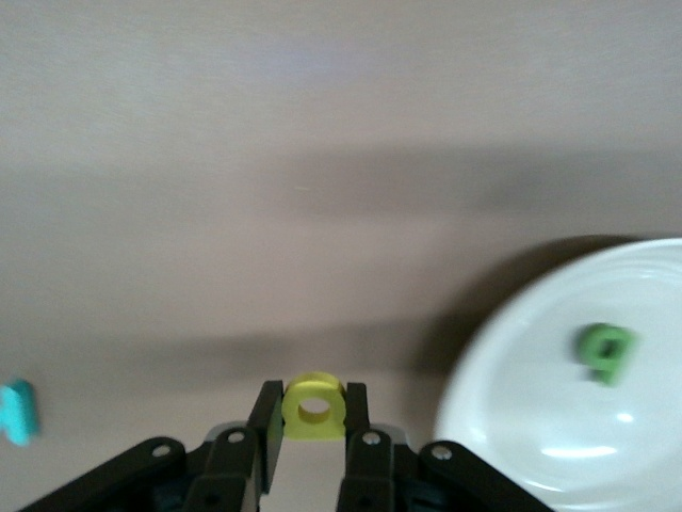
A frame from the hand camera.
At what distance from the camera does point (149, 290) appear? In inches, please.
7.9 inches.
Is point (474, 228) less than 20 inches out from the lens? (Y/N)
Y.
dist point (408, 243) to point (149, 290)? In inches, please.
5.1 inches.
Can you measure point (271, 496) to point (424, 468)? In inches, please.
6.9 inches.
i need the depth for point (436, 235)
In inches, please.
7.8 inches.
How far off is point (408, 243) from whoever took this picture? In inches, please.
7.8 inches.
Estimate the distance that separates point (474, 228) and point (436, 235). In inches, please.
0.7 inches.
